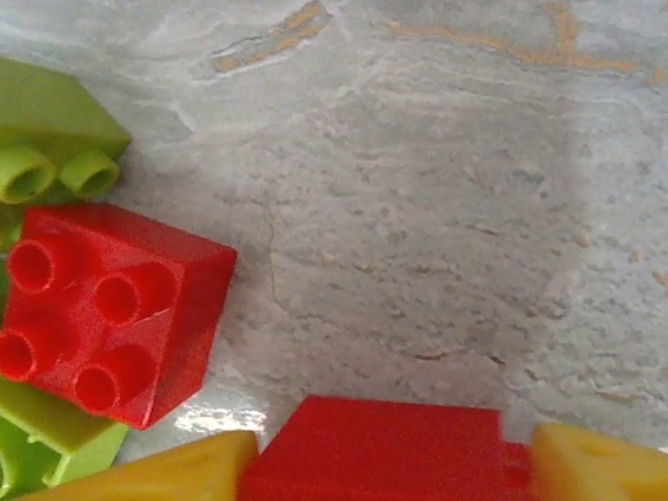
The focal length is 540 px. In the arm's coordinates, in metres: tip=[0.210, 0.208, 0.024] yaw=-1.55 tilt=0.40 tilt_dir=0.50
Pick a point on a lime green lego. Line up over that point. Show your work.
Lime green lego: at (18, 440)
Going straight down, the gripper lands at: (395, 453)
Gap right in the picture ≈ -0.067 m
Gap up in the picture ≈ 0.002 m
Picture right, in the arm's axes = (cos(yaw), sin(yaw)) = (cos(-1.55), sin(-1.55)) = (0.021, -1.000)
Picture up, in the arm's axes = (-sin(yaw), cos(yaw)) = (1.000, 0.021)
Move = gap right × picture right + gap up × picture up = -0.067 × (0.021, -1.000) + 0.002 × (1.000, 0.021) = (0.001, 0.067) m
Goal = tip + move = (0.210, 0.208) + (0.001, 0.067) = (0.211, 0.275) m
Distance to move = √(0.001² + 0.067²) = 0.067 m
Lined up to begin with (within 0.02 m)? 0.067 ≥ 0.02, so no
